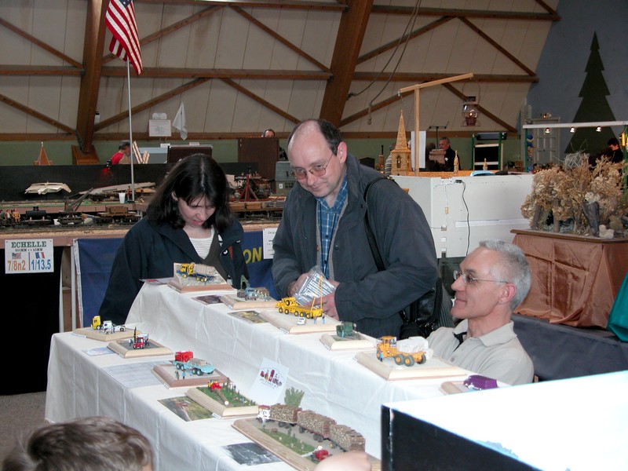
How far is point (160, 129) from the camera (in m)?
16.392
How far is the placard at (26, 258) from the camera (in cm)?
702.0
